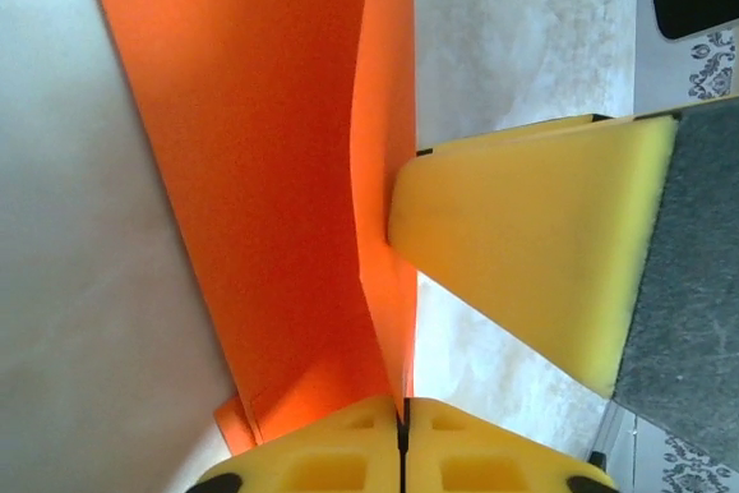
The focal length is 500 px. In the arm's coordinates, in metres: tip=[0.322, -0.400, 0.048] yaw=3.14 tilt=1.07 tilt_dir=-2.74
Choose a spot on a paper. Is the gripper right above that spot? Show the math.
Paper: pixel (268, 146)
Spot straight below the gripper: (295, 391)
Gap right in the image ~ -0.006 m
Gap up in the image ~ 0.051 m
Image right, in the arm's axes = (cos(yaw), sin(yaw)) = (cos(3.14), sin(3.14)) = (-1.000, 0.002)
Image up, in the arm's axes = (-sin(yaw), cos(yaw)) = (-0.002, -1.000)
Move = gap right * image right + gap up * image up = -0.006 * (-1.000, 0.002) + 0.051 * (-0.002, -1.000) = (0.006, -0.051) m
New position = tip + move = (0.322, -0.400) + (0.006, -0.051) = (0.328, -0.451) m
Distance to move = sqrt(0.006**2 + (-0.051)**2) = 0.051 m
Lined up (within 0.02 m)? 0.051 >= 0.02, so no
